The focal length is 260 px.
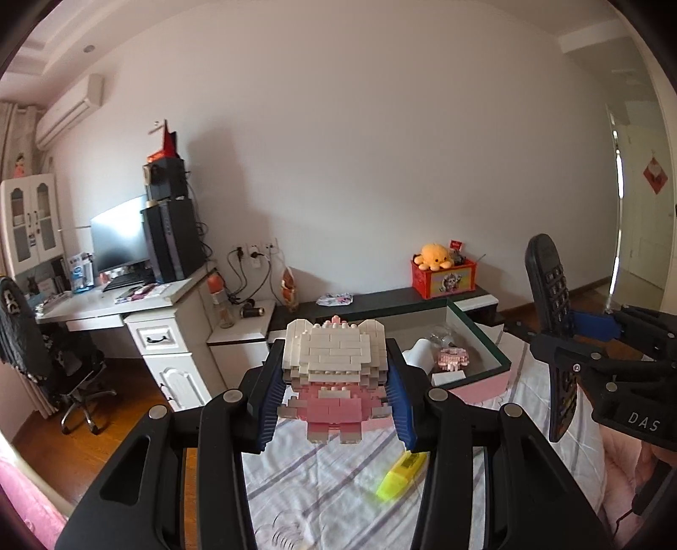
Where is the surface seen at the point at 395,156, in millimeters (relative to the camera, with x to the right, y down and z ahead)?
(339, -655, 1268)

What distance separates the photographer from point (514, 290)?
1571 mm

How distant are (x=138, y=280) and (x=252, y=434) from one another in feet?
4.894

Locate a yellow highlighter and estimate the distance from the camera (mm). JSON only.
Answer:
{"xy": [400, 474], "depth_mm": 214}

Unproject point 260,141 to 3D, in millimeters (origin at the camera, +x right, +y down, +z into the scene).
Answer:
(-374, -716, 1197)

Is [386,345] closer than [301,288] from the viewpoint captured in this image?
Yes

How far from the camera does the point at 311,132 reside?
1203 millimetres

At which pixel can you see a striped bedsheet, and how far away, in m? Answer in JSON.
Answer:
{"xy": [322, 482], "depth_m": 0.228}

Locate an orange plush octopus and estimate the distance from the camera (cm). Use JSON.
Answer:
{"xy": [436, 256], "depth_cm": 124.8}

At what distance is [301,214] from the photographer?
1.330 m

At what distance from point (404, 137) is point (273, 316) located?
1.201 meters

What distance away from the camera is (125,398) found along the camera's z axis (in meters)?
1.203

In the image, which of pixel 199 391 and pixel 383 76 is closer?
pixel 199 391

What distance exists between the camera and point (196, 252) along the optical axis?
1188 millimetres

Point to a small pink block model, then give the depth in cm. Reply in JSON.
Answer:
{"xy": [453, 358], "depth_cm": 35.7}

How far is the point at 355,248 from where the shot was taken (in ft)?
4.613

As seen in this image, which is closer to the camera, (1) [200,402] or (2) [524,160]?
(1) [200,402]

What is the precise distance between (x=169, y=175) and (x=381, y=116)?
1112 millimetres

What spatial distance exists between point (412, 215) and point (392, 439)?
4.188ft

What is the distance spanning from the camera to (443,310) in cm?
50.5

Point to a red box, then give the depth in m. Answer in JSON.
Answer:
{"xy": [444, 281], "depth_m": 1.275}

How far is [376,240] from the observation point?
139.9 cm

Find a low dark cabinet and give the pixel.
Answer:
(381, 303)
